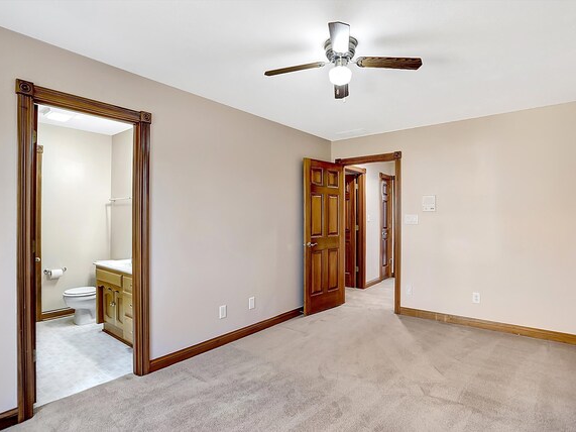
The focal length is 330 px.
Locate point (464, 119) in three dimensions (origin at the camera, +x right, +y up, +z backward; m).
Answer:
(2.05, 1.12, -3.87)

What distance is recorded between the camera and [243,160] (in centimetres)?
357

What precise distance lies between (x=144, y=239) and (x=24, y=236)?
2.55 ft

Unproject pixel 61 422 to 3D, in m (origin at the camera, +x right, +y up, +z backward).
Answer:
(-1.40, -1.27, -2.03)

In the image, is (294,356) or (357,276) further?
(357,276)

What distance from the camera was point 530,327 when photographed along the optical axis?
3.50m

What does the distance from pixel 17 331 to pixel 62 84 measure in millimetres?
1640

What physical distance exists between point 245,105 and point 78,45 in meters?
1.53

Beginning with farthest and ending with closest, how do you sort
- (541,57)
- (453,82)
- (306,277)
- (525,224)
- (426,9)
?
(306,277) > (525,224) > (453,82) > (541,57) > (426,9)

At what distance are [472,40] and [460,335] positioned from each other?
112 inches

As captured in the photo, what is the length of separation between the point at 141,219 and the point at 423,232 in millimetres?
3256

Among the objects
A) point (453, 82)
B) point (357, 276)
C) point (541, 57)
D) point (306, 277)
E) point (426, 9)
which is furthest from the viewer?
point (357, 276)

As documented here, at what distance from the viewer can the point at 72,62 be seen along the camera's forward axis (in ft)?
7.55

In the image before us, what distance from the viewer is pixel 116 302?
3.44 meters

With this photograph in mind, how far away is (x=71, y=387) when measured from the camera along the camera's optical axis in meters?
2.47

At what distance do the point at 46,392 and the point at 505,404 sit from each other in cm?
323

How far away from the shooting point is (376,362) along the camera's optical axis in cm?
289

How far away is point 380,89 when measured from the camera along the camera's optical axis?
295cm

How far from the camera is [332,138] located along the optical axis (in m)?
4.87

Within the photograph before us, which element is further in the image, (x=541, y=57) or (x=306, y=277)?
(x=306, y=277)

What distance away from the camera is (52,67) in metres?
2.21

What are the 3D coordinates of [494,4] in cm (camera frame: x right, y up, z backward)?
(110, 112, -177)
